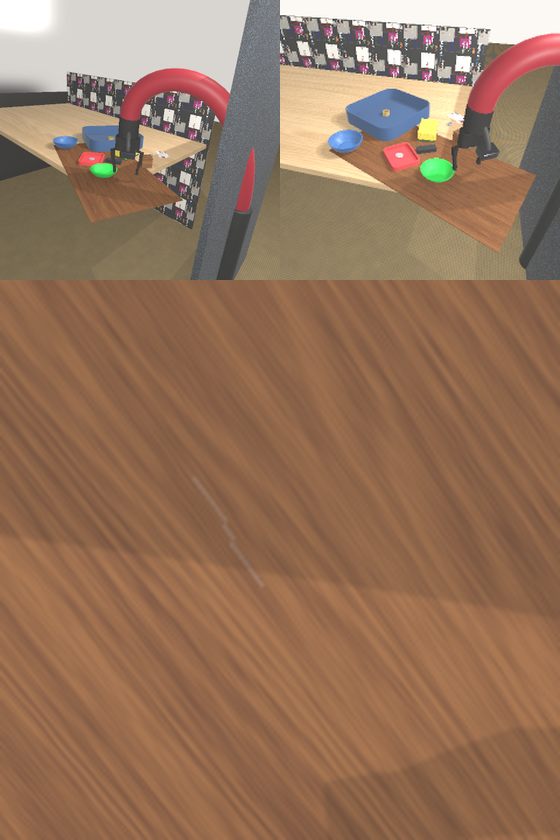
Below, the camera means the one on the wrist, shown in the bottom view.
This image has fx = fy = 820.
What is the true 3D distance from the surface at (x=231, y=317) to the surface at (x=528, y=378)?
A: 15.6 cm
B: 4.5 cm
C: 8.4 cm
B
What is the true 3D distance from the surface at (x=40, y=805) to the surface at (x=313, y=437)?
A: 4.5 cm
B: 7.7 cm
B
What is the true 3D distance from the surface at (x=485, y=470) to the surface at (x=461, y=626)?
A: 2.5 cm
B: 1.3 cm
A
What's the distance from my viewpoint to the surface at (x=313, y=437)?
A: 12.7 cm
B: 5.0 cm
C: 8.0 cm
A
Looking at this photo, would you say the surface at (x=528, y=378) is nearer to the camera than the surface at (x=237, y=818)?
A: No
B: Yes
B
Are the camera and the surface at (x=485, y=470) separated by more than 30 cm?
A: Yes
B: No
B
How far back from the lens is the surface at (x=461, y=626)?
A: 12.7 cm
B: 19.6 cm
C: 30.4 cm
A
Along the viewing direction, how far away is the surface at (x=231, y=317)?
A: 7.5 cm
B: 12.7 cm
B
